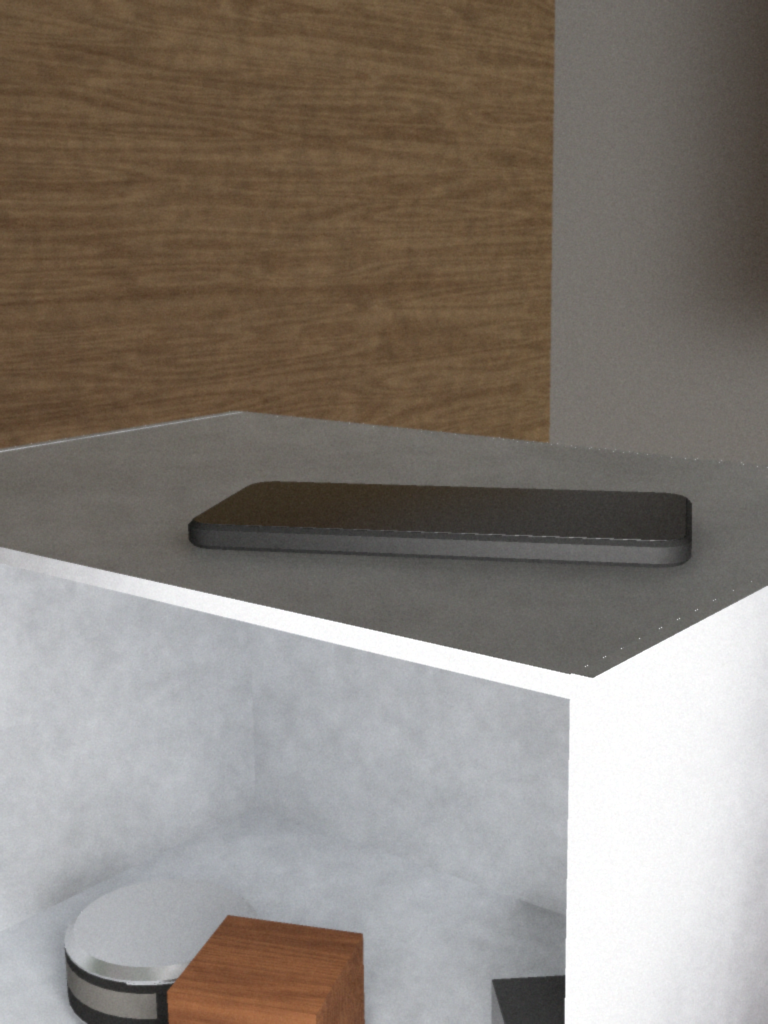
Of the can seen at (141, 946) and the phone seen at (452, 523), the camera is farther from the can.
The spot at pixel (67, 1012) has a depth from the camera of 23.0 inches.
The spot at pixel (668, 889) appears at a camera distance of 13.6 inches.
Between the spot at pixel (314, 377) and the spot at pixel (404, 591), the one that comes first in depth is the spot at pixel (404, 591).
In this image, the depth of the spot at pixel (471, 623) is roughly 13.5 inches.
From where the picture was taken, the spot at pixel (472, 843) is about 27.2 inches away.
The spot at pixel (95, 859) sits 27.4 inches from the camera.
